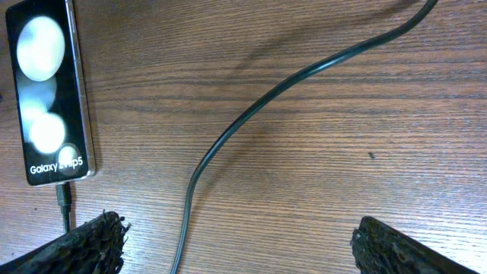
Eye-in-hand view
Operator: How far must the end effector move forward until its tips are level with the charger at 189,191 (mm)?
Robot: Around 65 mm
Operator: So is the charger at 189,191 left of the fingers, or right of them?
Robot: Left
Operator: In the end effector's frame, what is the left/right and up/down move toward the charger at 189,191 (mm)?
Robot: Left 36 mm, down 33 mm
